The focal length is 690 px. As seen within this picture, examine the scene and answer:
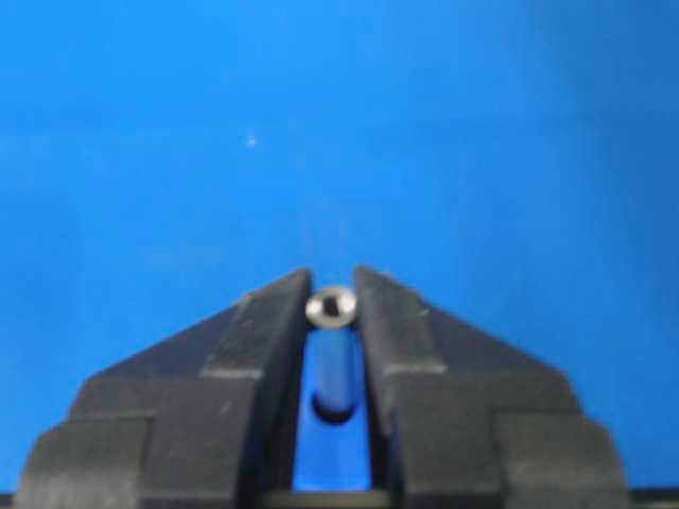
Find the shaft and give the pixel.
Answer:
(330, 308)

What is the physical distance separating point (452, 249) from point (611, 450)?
19.5 cm

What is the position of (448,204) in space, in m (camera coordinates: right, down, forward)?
(0.046, -0.025, 0.283)

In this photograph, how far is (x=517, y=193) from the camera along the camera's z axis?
11.32 inches

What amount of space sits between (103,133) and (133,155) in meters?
0.02

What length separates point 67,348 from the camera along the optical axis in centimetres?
24.1

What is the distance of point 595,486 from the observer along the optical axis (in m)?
0.08

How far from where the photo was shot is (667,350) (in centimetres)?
25.4

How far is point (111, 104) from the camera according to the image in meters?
0.30

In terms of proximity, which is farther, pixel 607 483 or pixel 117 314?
pixel 117 314

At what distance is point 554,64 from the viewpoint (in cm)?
32.9

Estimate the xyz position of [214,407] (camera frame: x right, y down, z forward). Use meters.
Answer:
(-0.015, 0.018, 0.088)

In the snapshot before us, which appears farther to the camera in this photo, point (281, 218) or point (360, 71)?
point (360, 71)

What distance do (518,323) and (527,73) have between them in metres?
0.13

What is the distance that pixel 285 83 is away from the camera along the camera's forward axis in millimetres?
313

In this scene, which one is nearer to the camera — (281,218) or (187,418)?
(187,418)

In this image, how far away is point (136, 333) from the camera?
0.25 metres

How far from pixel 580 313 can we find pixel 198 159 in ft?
0.54
